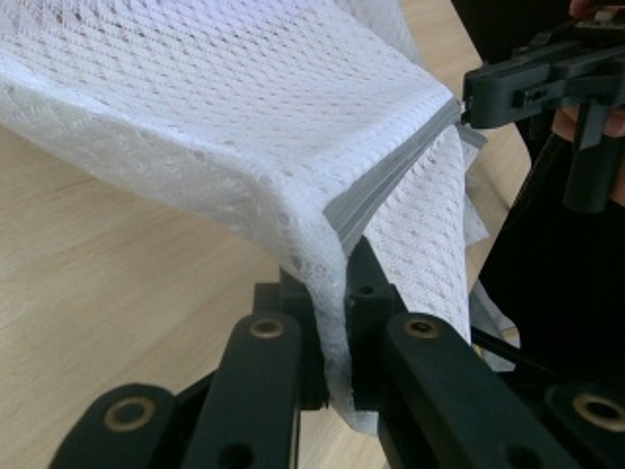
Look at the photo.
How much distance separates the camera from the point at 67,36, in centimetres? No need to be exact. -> 13 centimeters from the camera.
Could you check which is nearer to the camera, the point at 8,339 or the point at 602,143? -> The point at 8,339 sits closer.
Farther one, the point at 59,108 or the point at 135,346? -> The point at 135,346 lies farther out.
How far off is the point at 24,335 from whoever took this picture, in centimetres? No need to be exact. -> 11 centimeters from the camera.
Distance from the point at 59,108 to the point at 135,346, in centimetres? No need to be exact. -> The distance is about 8 centimeters.
